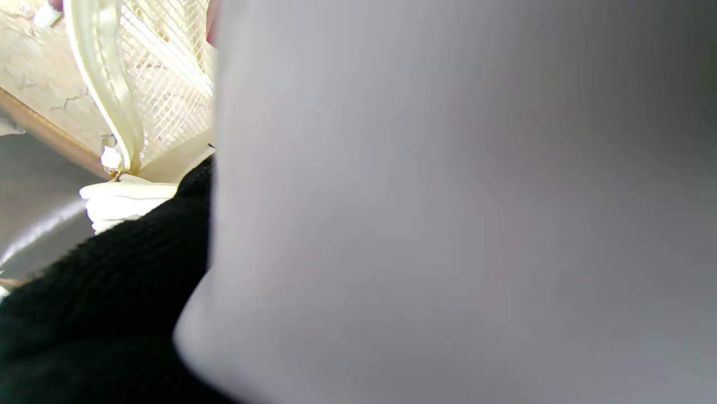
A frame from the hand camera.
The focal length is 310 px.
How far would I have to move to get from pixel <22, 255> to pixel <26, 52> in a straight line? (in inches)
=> 11.3
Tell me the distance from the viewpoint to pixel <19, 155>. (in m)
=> 0.493
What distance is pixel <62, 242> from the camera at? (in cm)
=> 43.7
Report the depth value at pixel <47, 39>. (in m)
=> 0.360
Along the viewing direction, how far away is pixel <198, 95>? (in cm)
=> 27.1
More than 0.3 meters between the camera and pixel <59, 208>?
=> yes
